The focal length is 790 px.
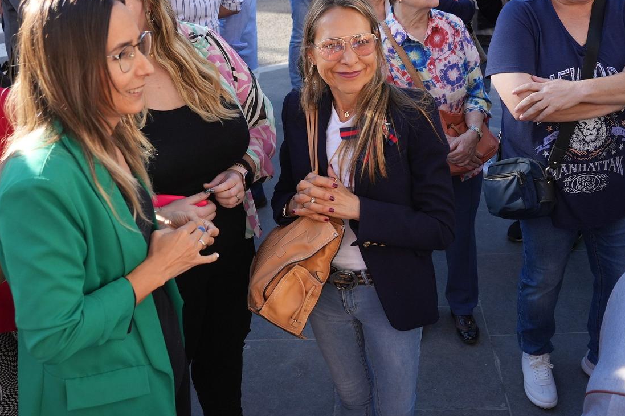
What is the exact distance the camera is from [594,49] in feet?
10.0

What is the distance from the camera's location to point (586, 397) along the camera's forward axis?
1876 millimetres

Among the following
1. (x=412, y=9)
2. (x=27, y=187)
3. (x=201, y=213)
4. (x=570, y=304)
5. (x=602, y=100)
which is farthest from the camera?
(x=570, y=304)

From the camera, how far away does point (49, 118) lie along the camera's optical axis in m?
1.96

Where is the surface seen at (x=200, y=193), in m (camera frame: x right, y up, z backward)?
(-0.37, 0.05, -2.64)

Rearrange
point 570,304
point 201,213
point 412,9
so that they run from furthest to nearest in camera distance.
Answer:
point 570,304, point 412,9, point 201,213

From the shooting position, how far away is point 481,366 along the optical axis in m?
3.84

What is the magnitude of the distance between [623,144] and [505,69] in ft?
1.83

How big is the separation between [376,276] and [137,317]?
0.85 metres

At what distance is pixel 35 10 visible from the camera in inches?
77.5

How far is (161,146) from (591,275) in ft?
9.75

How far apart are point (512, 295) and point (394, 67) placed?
1.58 m

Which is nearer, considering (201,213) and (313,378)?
(201,213)

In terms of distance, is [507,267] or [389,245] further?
[507,267]

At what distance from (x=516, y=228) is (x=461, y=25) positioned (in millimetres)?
1730

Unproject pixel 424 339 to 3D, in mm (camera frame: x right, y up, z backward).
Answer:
(573, -669, -4044)

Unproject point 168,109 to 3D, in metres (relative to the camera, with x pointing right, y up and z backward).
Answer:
(-0.48, 0.33, -2.63)

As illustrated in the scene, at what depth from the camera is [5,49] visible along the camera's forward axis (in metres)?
9.00

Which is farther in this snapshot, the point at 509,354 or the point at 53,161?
the point at 509,354

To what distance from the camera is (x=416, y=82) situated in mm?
3524

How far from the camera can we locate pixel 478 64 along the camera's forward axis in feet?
12.4

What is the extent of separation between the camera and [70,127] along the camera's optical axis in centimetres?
193

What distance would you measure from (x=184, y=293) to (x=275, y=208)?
444mm
